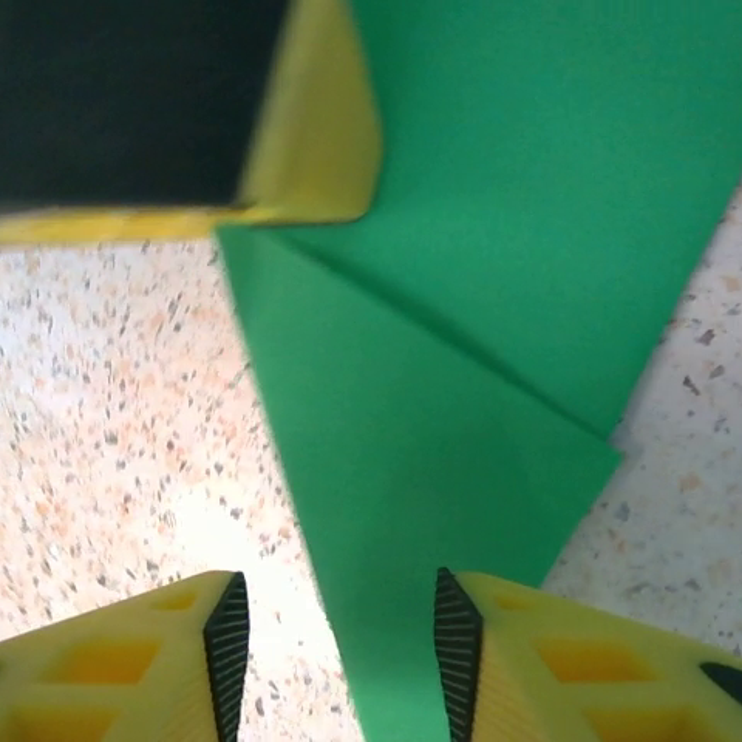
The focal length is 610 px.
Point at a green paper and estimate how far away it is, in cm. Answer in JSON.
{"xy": [572, 139], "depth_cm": 12.7}
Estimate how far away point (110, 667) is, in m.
0.071
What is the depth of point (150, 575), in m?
0.164
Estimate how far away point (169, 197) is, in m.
0.071
